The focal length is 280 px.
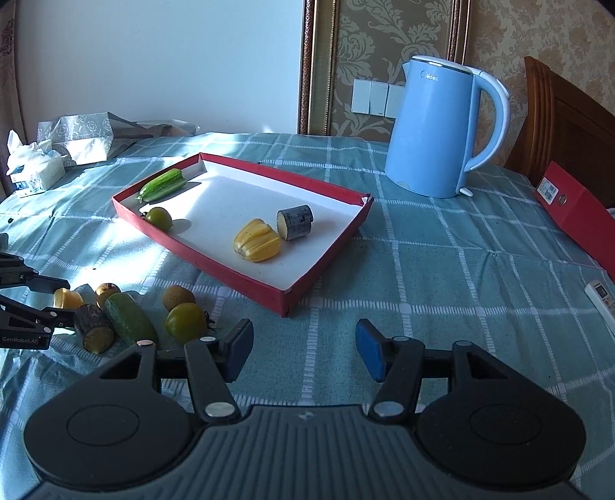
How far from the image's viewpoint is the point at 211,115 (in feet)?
2.369

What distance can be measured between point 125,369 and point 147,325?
0.533 feet

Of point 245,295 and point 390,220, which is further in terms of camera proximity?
point 390,220

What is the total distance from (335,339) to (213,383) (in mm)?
185

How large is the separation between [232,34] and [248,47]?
0.063 meters

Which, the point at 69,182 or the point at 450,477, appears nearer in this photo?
the point at 450,477

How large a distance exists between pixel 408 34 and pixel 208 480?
792mm

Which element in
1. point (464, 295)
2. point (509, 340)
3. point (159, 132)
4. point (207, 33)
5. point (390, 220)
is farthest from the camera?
point (159, 132)

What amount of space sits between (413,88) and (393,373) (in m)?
0.464

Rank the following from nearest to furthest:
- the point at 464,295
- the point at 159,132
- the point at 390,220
the point at 464,295 < the point at 390,220 < the point at 159,132

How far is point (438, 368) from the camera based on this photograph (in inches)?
3.16

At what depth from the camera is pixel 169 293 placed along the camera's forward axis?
24.0cm

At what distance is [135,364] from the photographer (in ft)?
0.241

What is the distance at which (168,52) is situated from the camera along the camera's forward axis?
598 millimetres

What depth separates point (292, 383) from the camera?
20.8 centimetres

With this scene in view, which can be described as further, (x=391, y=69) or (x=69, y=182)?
(x=391, y=69)

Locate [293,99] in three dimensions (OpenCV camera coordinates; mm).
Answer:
(-29, -406, 671)

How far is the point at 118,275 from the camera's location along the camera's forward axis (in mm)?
281

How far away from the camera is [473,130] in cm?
37.7

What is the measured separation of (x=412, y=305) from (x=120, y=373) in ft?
0.855

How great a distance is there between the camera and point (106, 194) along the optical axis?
1.374ft

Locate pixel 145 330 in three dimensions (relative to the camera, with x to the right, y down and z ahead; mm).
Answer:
(-130, 61, 206)

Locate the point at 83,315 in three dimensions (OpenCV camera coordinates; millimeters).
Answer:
(-197, 53, 198)
